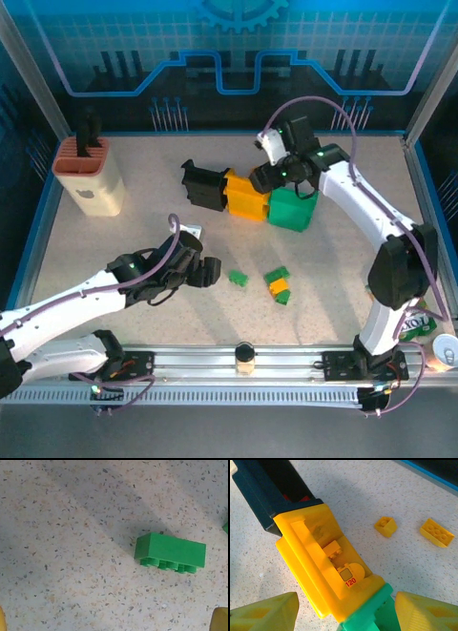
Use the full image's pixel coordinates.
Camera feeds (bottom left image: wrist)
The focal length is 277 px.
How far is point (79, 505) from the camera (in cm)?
23.4
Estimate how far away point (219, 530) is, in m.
0.26
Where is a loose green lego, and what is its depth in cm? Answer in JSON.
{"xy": [171, 551], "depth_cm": 21.1}
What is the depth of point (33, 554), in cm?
21.8
